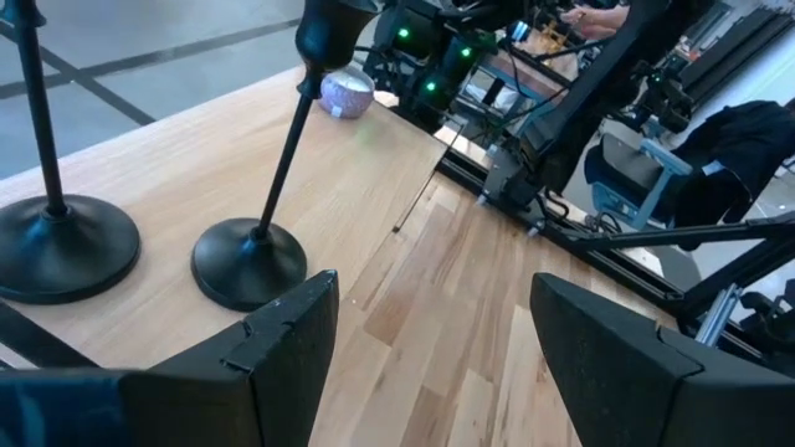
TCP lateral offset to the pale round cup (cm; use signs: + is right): -6.3
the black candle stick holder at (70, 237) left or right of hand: left
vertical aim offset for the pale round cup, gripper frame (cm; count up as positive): 5.1
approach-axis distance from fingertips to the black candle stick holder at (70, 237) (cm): 8.6
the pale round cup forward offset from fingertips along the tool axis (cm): 33.7
